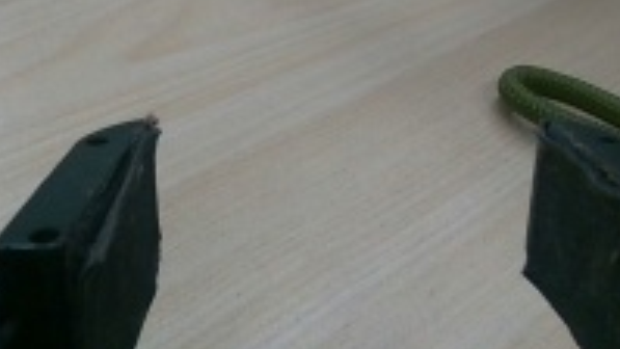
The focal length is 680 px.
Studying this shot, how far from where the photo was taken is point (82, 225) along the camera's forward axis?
7.3 cm

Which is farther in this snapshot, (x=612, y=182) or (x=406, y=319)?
(x=406, y=319)

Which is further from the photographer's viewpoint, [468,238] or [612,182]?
[468,238]

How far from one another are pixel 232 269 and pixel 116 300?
7.5cm

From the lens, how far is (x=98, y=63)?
0.200 meters

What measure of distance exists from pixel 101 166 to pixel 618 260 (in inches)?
2.44

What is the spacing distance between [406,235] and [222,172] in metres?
0.049

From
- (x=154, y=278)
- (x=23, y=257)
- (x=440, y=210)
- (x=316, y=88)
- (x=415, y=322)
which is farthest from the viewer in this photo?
(x=316, y=88)

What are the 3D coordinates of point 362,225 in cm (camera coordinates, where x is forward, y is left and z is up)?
(16.9, -1.3, -1.2)

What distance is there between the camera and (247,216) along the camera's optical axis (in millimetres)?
167

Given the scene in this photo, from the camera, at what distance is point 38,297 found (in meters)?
0.069

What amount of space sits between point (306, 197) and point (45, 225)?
4.15 inches

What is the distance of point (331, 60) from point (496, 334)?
100mm

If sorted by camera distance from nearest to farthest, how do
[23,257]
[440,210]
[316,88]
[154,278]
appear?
1. [23,257]
2. [154,278]
3. [440,210]
4. [316,88]

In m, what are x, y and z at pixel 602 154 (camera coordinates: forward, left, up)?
(0.087, -0.037, 0.003)

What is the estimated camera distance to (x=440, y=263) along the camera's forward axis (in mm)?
165

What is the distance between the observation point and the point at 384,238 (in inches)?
6.59

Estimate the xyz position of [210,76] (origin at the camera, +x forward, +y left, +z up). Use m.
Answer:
(0.201, 0.030, 0.030)

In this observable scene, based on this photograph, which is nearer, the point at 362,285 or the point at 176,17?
the point at 362,285

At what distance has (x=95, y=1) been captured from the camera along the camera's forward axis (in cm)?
22.2

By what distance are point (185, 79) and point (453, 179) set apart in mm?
83

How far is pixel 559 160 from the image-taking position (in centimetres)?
9.1

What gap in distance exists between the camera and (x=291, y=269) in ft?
0.518
